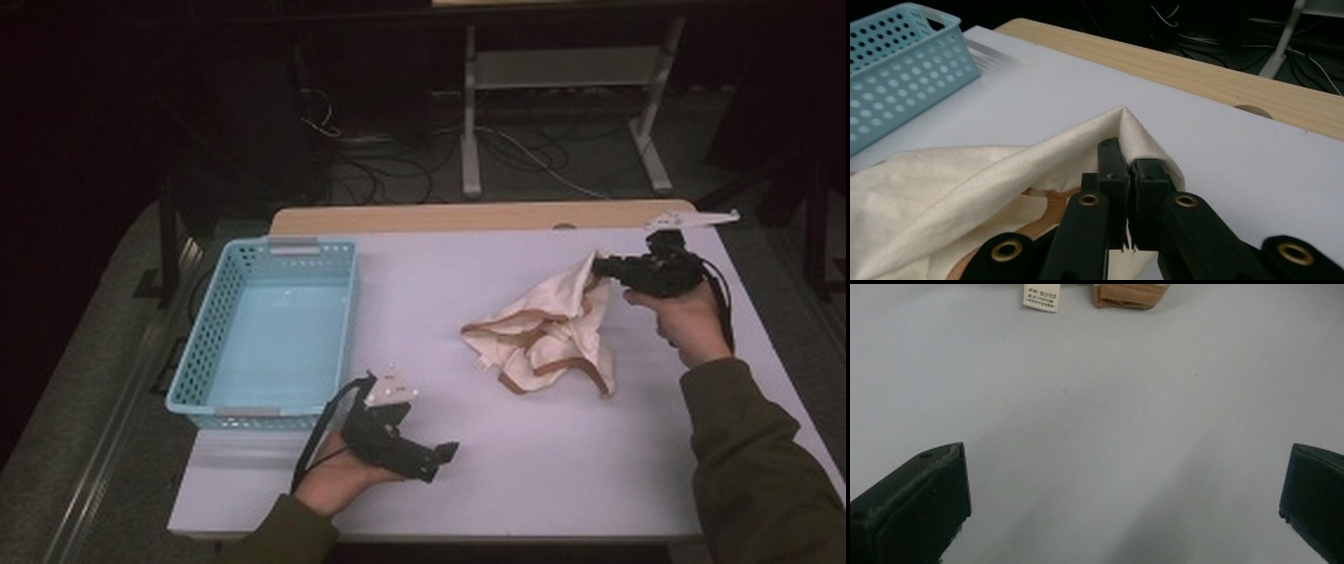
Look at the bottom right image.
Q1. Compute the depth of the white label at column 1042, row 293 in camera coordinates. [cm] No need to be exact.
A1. 18 cm

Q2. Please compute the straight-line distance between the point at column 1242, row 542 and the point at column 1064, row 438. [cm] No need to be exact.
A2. 9 cm

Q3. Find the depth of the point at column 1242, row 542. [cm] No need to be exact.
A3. 13 cm

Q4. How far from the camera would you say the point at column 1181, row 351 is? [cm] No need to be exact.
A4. 19 cm

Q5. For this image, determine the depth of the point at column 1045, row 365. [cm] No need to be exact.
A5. 16 cm

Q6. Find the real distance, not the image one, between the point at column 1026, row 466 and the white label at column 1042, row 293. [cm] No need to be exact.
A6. 10 cm

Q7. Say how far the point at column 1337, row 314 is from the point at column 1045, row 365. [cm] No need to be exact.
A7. 22 cm

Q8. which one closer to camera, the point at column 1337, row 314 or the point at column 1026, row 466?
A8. the point at column 1026, row 466

